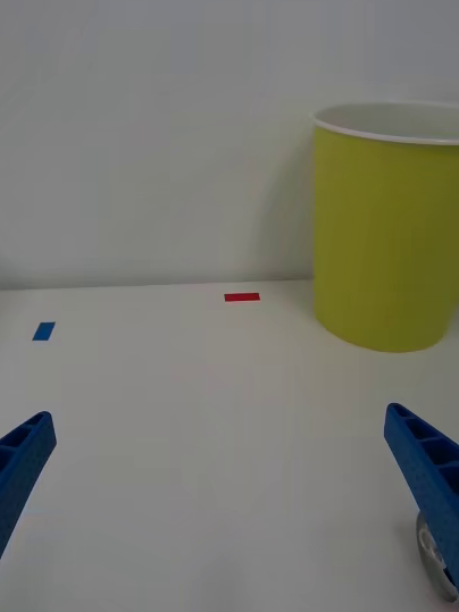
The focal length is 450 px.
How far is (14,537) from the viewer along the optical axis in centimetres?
31.0

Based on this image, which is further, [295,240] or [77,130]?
[295,240]

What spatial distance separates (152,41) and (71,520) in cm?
46.0

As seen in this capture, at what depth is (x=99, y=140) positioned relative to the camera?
51.6 centimetres

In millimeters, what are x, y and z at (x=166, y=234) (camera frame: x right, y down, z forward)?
(-83, -95, 587)

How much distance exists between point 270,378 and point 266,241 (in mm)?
217

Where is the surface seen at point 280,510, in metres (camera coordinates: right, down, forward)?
(0.037, 0.150, 0.330)

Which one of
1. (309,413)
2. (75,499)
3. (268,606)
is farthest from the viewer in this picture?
(309,413)

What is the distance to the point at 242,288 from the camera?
23.96 inches

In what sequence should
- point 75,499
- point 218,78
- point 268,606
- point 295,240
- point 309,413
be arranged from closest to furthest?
point 268,606
point 75,499
point 309,413
point 218,78
point 295,240

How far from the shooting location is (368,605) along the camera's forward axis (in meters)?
0.27

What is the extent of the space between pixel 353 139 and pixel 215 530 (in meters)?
0.33

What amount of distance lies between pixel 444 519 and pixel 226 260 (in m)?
0.52

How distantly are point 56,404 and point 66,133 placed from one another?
30.9 cm

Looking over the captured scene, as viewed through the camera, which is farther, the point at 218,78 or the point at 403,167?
the point at 218,78

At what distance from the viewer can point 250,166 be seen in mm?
544

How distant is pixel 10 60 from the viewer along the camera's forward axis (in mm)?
466

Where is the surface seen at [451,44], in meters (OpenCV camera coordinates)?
(0.246, -0.289, 0.485)

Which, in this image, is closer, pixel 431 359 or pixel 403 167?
pixel 403 167

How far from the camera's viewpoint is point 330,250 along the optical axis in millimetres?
470

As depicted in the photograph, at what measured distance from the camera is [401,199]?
386 millimetres

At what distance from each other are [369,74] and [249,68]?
13.7cm

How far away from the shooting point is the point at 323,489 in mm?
345
